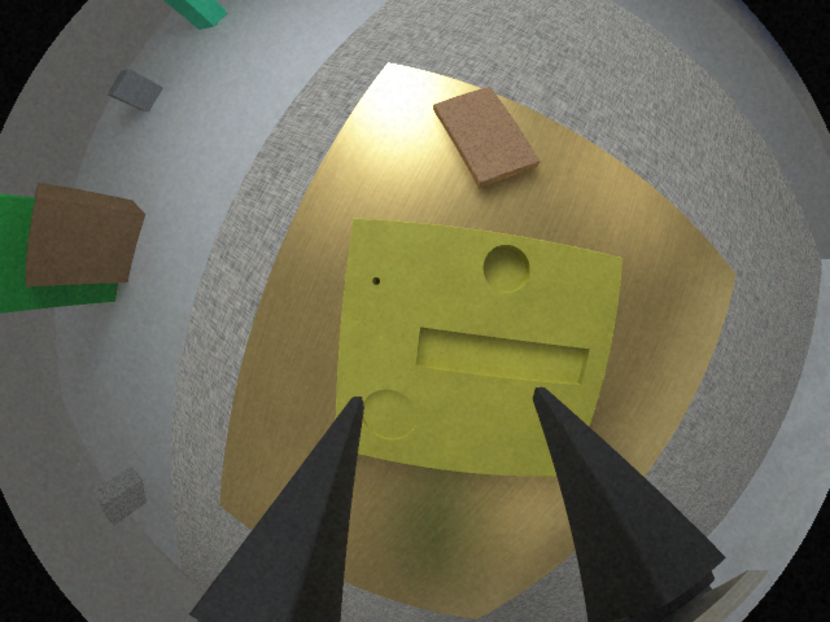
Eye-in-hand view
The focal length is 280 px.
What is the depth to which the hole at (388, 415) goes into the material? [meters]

0.003

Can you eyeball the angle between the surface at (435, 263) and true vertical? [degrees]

90

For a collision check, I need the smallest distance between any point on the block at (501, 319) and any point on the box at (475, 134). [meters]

0.040

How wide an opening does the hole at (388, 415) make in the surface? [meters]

0.042

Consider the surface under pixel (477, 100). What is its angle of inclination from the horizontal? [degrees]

0

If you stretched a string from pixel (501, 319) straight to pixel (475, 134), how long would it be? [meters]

0.145

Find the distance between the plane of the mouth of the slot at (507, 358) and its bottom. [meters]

0.007

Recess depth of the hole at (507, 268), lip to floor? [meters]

0.011

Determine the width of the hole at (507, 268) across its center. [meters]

0.032

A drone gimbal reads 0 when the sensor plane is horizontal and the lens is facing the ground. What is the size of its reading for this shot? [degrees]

9

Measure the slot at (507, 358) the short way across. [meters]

0.028

